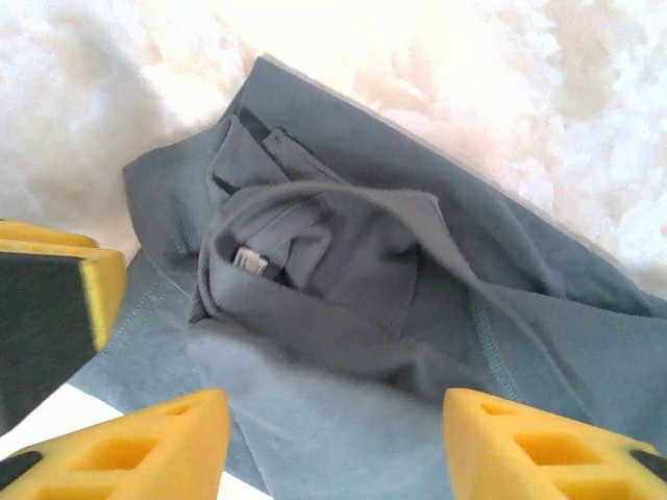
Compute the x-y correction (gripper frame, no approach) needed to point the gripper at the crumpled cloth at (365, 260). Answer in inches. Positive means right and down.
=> [0.6, 0.9]
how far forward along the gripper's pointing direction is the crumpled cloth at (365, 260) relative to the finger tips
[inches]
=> 4.7
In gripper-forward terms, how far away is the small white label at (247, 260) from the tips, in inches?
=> 3.6
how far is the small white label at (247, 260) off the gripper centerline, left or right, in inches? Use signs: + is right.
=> -1.5
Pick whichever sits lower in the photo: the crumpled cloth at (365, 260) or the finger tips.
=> the finger tips
